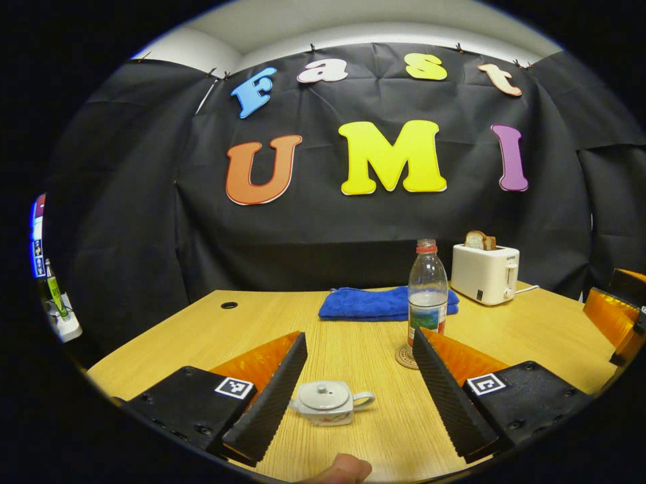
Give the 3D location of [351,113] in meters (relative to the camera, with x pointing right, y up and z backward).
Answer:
(0.078, 0.510, -0.627)

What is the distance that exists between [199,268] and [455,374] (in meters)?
0.883

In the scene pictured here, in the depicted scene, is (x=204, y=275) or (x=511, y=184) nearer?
(x=511, y=184)

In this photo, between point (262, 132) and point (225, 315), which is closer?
point (225, 315)

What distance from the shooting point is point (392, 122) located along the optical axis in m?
0.589

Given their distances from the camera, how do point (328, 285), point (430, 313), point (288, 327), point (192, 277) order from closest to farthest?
point (430, 313) → point (288, 327) → point (328, 285) → point (192, 277)

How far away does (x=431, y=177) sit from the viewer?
574 mm

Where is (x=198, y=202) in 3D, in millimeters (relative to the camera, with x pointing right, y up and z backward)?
(-483, 168, -717)

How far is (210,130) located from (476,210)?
43.53 inches

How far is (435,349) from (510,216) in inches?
28.68

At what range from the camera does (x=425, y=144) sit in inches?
22.33

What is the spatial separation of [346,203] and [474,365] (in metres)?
0.610

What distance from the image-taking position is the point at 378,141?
0.606 metres

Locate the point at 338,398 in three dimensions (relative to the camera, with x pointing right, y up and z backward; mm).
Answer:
(6, -170, -156)

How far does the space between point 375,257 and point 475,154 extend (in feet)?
1.718

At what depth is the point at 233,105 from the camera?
0.735 metres

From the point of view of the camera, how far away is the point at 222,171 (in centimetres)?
72.2

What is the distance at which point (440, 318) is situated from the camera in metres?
0.242

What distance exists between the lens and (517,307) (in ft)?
1.127

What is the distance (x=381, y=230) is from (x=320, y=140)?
1.323ft

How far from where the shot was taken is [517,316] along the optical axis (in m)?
0.305

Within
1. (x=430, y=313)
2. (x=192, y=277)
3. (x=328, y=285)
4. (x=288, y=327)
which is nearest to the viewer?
(x=430, y=313)

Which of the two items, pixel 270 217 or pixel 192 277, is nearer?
pixel 270 217
